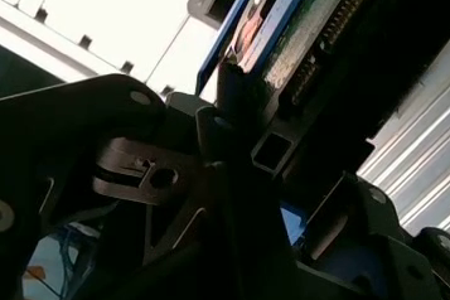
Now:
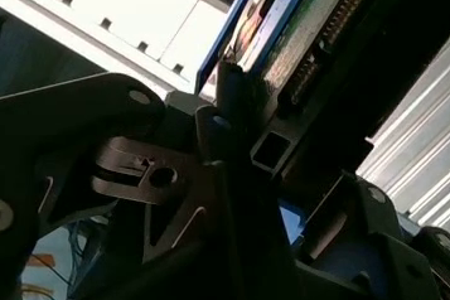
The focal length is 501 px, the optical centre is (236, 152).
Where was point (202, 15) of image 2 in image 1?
[192, 33]
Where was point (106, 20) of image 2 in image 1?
[86, 38]
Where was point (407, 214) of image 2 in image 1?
hidden
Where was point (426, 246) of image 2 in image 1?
on the gripper
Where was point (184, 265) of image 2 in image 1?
on the gripper
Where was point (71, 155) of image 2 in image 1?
on the gripper
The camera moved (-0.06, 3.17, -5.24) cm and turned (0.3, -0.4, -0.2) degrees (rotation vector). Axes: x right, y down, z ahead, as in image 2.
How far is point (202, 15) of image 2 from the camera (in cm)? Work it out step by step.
In image 1: (192, 33)
Lens distortion: small
Corrected for the turn = (192, 33) rotated by (-0.3, 0.4, 0.2) degrees = (196, 36)
Shift in y = 36 - 15 = 21 px
Pixels from centre = 36 - 152 = -116 px
Depth = (focal length * move down - pixels from centre * move ahead) / shift = (501 * 3.17 - (-116) * (-5.24)) / 21 = (1588.17 - 607.84) / 21 = 980.33 / 21 = 46.7 cm
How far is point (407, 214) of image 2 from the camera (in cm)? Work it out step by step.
In image 1: hidden, so can't triangulate
Depth by eye ≈ 58.8 cm
